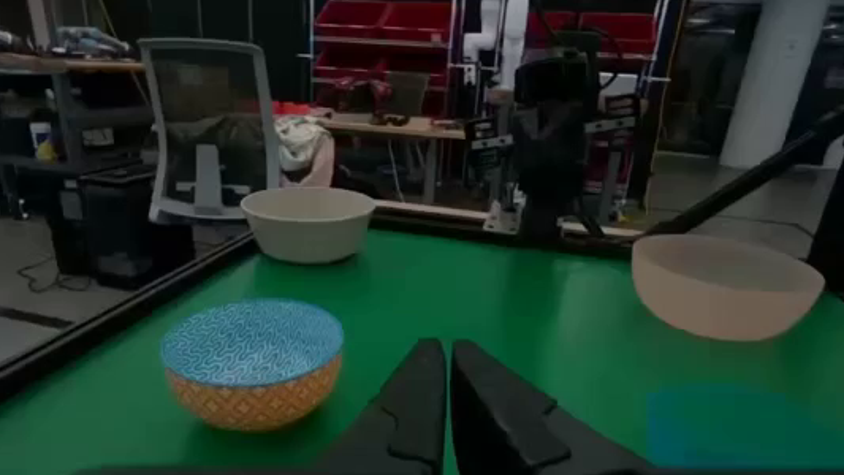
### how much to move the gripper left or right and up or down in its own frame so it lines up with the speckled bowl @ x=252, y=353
Left 12.3 centimeters, down 12.2 centimeters.

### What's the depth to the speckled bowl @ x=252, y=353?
36.7 centimeters.

